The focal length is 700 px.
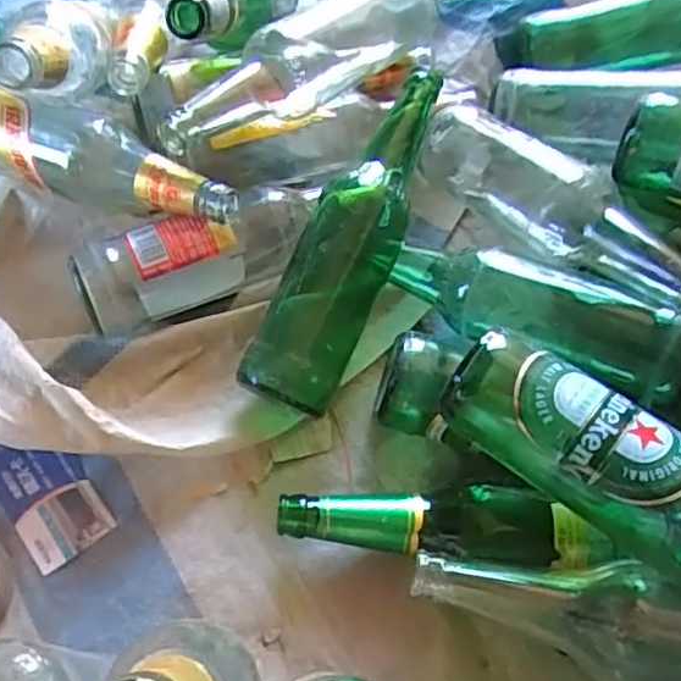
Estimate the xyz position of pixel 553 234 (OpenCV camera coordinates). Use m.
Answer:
(0.146, -0.073, 0.489)

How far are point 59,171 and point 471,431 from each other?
0.359 meters

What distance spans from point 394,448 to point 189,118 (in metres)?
0.267

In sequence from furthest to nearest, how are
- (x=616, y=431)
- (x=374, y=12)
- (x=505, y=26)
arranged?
1. (x=505, y=26)
2. (x=374, y=12)
3. (x=616, y=431)

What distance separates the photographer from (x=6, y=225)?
55.1 cm

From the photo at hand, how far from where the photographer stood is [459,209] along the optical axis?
23.67 inches

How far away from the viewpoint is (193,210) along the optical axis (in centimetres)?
49.4

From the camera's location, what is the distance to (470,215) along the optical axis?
60.4 centimetres

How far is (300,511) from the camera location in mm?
439

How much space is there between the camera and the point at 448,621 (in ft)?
1.510

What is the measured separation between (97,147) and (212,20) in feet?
0.403

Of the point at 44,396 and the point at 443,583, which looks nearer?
the point at 443,583

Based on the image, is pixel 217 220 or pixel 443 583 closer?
pixel 443 583

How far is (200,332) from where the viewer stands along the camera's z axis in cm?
51.7

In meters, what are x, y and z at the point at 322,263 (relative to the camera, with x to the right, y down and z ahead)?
(-0.013, -0.056, 0.511)

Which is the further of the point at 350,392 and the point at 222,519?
the point at 350,392

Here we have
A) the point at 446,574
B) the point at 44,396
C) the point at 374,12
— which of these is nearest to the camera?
the point at 446,574

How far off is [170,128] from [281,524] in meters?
0.262

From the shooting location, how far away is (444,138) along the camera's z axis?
1.941 ft

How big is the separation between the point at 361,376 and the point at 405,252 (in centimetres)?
10.1

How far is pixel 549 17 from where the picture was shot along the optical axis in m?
0.644

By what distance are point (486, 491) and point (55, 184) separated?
1.272ft

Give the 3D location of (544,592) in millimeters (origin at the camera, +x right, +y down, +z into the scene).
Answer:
(112, 139, 390)
